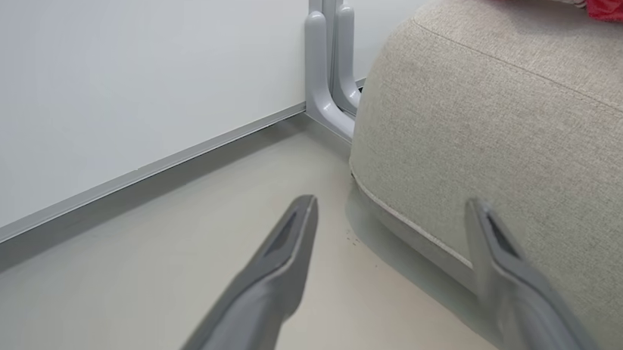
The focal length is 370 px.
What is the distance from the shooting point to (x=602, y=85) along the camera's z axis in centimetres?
26.8

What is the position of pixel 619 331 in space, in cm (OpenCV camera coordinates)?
(25.9, 13.4, 26.6)

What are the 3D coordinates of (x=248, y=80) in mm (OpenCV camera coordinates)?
(-89, -139, 575)

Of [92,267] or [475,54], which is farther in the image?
[92,267]

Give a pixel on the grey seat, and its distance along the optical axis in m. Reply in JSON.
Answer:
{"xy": [615, 154], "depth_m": 0.251}

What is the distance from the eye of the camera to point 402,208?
16.44 inches

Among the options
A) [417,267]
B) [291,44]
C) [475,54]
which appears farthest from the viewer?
[291,44]

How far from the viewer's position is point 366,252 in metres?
0.515

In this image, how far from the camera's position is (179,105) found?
1.721 feet

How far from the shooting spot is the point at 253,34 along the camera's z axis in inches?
21.23

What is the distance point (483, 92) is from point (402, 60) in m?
0.094

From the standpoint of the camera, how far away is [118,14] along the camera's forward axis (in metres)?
0.421

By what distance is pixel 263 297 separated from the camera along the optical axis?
8.1 cm

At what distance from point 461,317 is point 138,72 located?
48.4 centimetres

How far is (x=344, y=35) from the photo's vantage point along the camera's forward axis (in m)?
0.632

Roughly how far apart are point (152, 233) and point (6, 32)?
0.263 m

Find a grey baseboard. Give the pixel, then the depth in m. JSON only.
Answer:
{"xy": [138, 175], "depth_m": 0.540}

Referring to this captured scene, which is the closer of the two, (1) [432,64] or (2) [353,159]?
(1) [432,64]

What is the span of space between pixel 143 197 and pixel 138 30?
23.2cm
